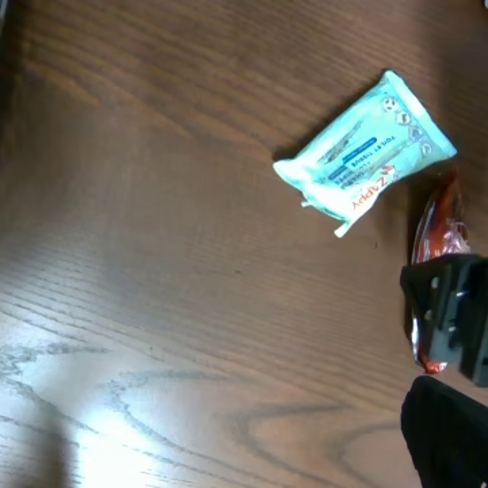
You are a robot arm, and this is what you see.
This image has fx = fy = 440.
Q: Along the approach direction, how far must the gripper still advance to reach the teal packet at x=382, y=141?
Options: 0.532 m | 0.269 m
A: 0.269 m
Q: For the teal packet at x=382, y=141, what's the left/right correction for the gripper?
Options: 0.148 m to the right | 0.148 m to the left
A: 0.148 m to the right
